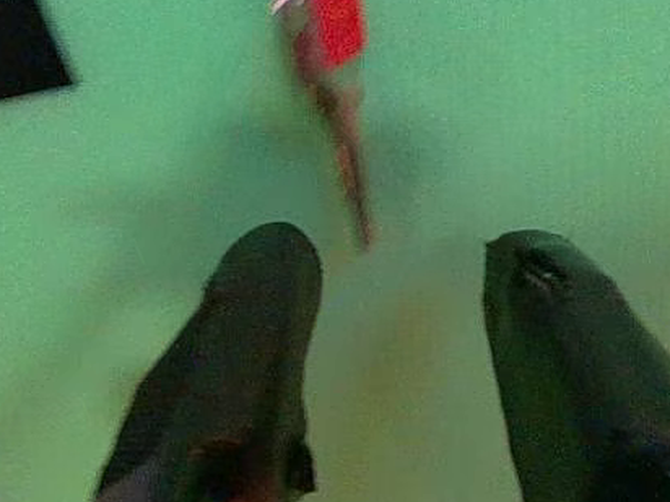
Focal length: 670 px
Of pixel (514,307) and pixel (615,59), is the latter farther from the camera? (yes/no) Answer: yes
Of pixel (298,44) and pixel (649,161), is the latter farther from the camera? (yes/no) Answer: yes
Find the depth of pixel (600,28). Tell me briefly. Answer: Somewhere near 11.9 cm.
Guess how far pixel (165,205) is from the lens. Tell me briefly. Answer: 13.0 cm or so.
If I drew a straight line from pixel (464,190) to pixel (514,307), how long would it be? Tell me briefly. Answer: 4.9 cm
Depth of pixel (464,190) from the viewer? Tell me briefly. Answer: Looks like 13.2 cm.
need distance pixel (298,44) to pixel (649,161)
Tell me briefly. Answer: About 7.6 cm apart.
